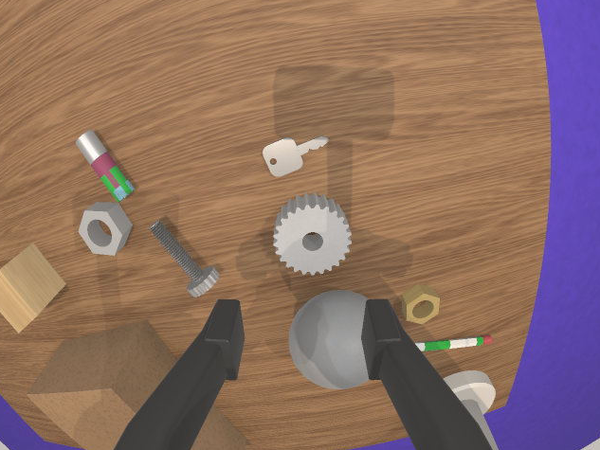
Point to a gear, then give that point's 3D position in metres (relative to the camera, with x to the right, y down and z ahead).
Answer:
(312, 245), at (0.007, 0.013, 0.202)

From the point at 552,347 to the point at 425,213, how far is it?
2190 mm

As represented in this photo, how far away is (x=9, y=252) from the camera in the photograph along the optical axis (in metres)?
0.220

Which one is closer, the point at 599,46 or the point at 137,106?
the point at 137,106

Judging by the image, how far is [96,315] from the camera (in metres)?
0.244

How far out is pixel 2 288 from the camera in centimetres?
18.1

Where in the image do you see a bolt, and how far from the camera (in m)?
(185,261), 0.207 m

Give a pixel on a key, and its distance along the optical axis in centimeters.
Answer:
(289, 153), 19.2 centimeters

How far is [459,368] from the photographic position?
27.6 centimetres

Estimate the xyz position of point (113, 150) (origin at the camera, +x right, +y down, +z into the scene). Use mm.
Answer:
(-122, -49, 190)

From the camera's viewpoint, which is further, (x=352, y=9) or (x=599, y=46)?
(x=599, y=46)

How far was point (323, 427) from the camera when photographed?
1.008ft

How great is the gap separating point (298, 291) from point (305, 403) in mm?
134

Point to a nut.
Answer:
(423, 310)

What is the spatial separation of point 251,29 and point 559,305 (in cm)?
205.1

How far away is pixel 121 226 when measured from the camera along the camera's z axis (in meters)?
0.198

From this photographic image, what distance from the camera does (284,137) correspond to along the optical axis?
0.623 feet

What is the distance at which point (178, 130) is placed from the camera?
187mm

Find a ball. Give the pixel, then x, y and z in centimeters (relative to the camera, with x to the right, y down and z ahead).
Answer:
(330, 339), at (1.7, 6.5, 18.0)

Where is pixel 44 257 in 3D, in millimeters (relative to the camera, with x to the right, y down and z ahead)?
(-214, 27, 221)

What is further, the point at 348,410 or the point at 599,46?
the point at 599,46

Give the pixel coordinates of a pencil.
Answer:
[454,343]

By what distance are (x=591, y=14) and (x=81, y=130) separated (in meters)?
1.791
